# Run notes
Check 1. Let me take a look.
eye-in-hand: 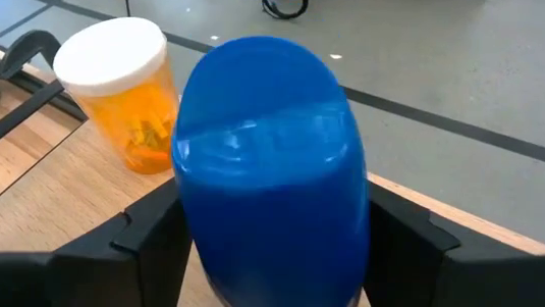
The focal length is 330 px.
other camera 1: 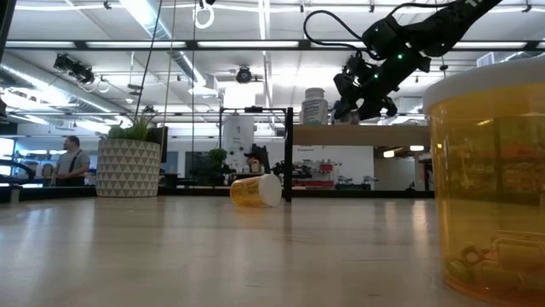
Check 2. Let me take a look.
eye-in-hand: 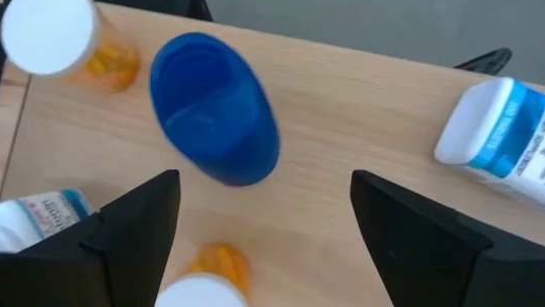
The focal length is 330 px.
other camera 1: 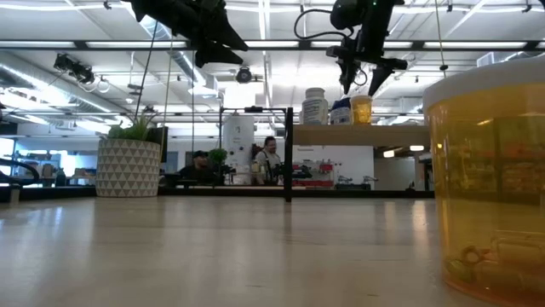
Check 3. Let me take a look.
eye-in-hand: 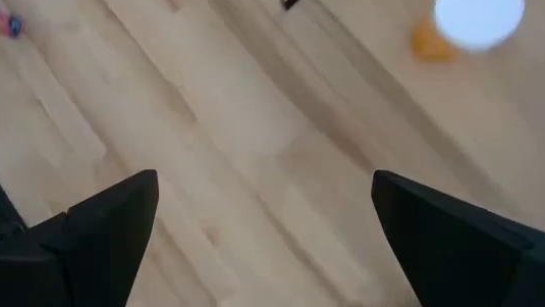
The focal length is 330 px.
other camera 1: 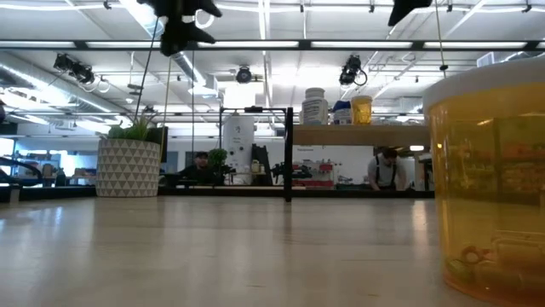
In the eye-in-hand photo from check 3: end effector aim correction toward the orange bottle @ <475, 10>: Right: 13 centimetres / up: 5 centimetres.
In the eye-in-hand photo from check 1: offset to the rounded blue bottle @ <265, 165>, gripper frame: Left: 0 centimetres / up: 3 centimetres / back: 4 centimetres.
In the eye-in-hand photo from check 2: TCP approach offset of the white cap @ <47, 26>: 7 centimetres.
